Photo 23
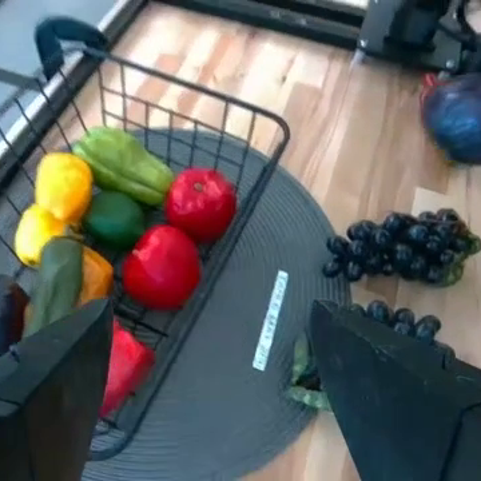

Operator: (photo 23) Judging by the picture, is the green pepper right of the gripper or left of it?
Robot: left
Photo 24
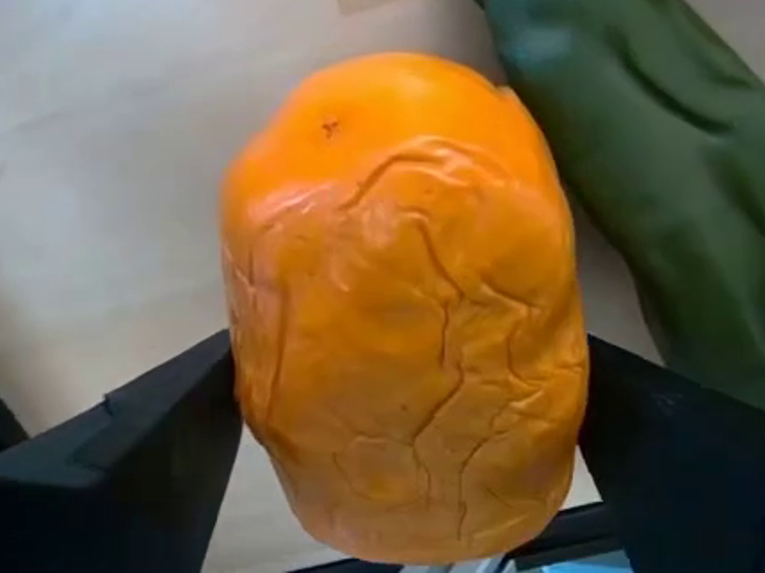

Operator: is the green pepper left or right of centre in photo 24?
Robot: right
